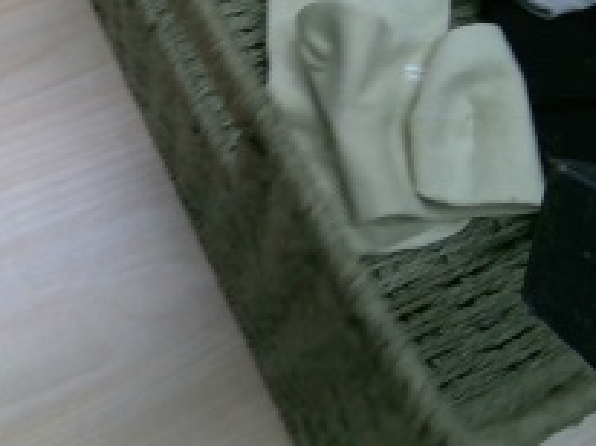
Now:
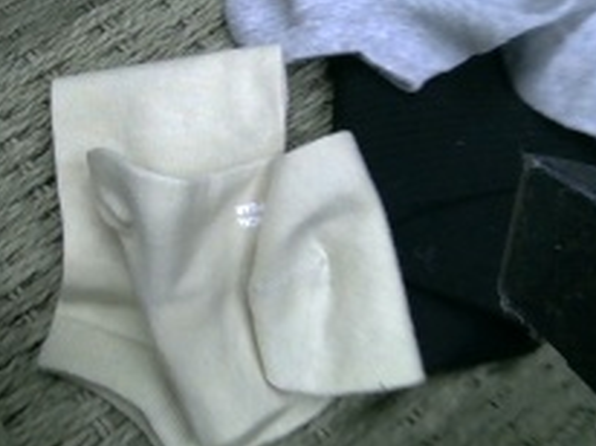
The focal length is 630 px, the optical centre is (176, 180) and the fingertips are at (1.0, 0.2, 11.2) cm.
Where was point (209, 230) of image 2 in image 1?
[387, 69]
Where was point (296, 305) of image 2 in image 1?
[446, 140]
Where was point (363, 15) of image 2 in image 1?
out of view
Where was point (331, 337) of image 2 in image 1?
[471, 169]
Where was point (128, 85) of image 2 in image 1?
out of view
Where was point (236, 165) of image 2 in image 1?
[408, 36]
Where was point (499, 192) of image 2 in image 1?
out of view
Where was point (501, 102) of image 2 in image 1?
out of view
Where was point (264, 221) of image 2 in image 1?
[426, 78]
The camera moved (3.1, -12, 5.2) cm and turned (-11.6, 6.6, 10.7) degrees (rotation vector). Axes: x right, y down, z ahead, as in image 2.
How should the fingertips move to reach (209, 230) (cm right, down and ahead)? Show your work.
In image 1: (387, 69)
Lens distortion: small
Without the rotation = (387, 69) rotated by (11.6, -6.6, -10.7) degrees = (283, -96)
Shift in y = -96 - 230 = -326 px
Pixels from centre = -96 - 180 = -276 px
Depth = (focal length * move down - pixels from centre * move ahead) / shift = (630 * (-12) - (-276) * 5.2) / (-326) = (-7560 - (-1435.2)) / (-326) = -6124.8 / (-326) = 18.8 cm
Right of the camera = (x - centre x) * depth / focal length = (209 - 176) * 18.8 / 630 = 1.0 cm
Down from the camera = (y - centre y) * depth / focal length = (230 - 180) * 18.8 / 630 = 1.5 cm
From the fingertips = (right, down, depth) - fingertips = (1.0, 1.5, 18.8) - (1.0, 0.2, 11.2) = (0.0, 1.3, 7.6) cm
If I closed now, would that point be between the fingertips? no
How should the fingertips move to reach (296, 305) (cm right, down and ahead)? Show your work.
In image 1: (446, 140)
Lens distortion: small
Without the rotation = (446, 140) rotated by (11.6, -6.6, -10.7) degrees = (349, -30)
Shift in y = -30 - 305 = -335 px
Pixels from centre = -30 - 180 = -210 px
Depth = (focal length * move down - pixels from centre * move ahead) / shift = (630 * (-12) - (-210) * 5.2) / (-335) = (-7560 - (-1092)) / (-335) = -6468 / (-335) = 19.3 cm
Right of the camera = (x - centre x) * depth / focal length = (296 - 176) * 19.3 / 630 = 3.7 cm
Down from the camera = (y - centre y) * depth / focal length = (305 - 180) * 19.3 / 630 = 3.8 cm
From the fingertips = (right, down, depth) - fingertips = (3.7, 3.8, 19.3) - (1.0, 0.2, 11.2) = (2.7, 3.6, 8.1) cm
If I closed now, would that point be between the fingertips? no
